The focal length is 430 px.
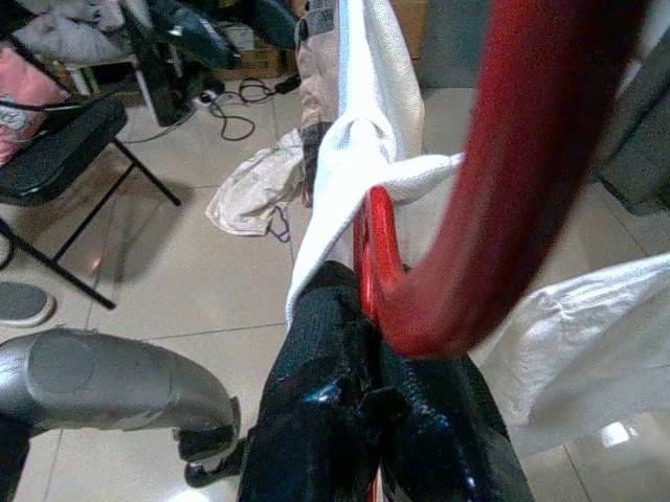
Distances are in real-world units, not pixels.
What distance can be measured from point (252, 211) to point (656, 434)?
3.718 ft

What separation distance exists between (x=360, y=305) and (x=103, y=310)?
1188 millimetres

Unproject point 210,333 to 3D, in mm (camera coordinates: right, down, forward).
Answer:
(-304, 215, 1037)

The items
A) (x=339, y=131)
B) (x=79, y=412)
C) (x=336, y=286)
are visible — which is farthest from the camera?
(x=79, y=412)

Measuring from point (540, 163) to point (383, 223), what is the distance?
3.0 centimetres

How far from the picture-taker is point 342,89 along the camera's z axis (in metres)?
0.152

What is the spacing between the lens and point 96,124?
3.209 ft

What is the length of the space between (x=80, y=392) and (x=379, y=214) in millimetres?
388

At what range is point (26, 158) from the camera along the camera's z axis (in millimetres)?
907

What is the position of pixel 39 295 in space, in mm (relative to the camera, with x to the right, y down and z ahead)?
(-759, 127, 1076)

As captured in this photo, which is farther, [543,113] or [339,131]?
[339,131]

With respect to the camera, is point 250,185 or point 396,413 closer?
point 396,413

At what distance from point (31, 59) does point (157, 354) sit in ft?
2.937

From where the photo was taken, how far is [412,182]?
89 mm

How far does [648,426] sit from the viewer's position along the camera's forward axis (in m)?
0.924

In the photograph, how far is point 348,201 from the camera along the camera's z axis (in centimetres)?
9.4

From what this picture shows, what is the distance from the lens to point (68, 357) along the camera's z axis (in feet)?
1.204

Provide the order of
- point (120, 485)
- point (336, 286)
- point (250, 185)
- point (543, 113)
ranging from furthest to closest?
point (250, 185), point (120, 485), point (336, 286), point (543, 113)

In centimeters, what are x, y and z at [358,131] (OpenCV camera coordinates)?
(0.7, -3.3, 12.2)

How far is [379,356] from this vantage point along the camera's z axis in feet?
0.223

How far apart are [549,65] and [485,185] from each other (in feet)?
0.053

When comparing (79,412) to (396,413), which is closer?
(396,413)

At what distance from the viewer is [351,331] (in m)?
0.067
